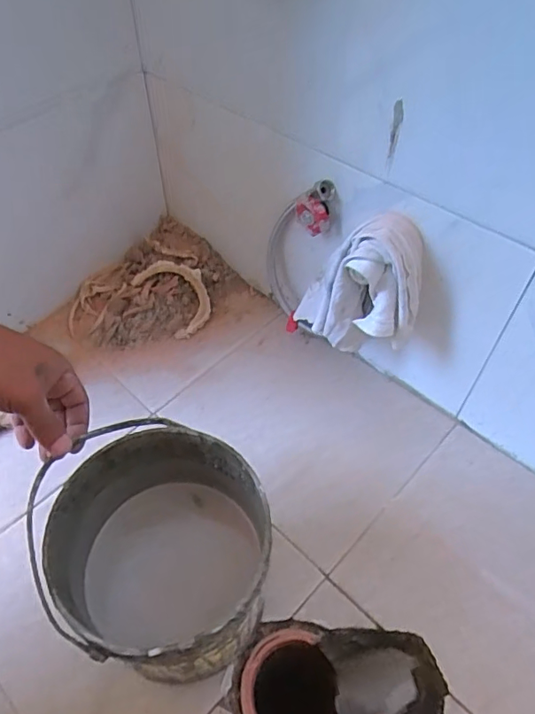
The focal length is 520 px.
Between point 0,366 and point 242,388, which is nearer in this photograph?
point 0,366

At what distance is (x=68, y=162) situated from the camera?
2.364 ft

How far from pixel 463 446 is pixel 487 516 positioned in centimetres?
9.5

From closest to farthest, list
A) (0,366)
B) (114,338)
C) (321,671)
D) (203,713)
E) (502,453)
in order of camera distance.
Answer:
(0,366) < (203,713) < (321,671) < (502,453) < (114,338)

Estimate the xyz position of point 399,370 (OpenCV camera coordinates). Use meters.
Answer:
(0.185, 0.019, 0.739)

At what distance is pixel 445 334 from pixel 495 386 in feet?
0.283

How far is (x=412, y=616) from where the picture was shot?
1.847 feet

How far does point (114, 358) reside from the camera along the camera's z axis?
76.5cm

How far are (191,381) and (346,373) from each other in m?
0.222

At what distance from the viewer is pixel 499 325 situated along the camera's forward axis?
0.565 meters

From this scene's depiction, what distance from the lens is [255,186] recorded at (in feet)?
2.887

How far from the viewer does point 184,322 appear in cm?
80.3

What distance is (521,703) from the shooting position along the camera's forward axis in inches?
20.43

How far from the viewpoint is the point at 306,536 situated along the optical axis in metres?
0.613

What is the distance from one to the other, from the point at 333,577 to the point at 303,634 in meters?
0.067

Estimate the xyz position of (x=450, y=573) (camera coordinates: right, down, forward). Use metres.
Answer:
(0.205, 0.242, 0.586)

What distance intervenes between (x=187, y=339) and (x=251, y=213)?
0.922 feet

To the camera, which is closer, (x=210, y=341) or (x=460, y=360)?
(x=460, y=360)

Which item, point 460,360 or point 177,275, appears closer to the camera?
point 460,360

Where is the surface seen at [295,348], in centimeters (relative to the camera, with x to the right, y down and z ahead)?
(4.1, -1.2, 77.8)

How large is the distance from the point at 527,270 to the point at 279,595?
0.420m

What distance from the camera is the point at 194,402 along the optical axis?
716 mm

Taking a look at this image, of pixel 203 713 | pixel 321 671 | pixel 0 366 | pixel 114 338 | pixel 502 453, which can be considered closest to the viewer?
pixel 0 366
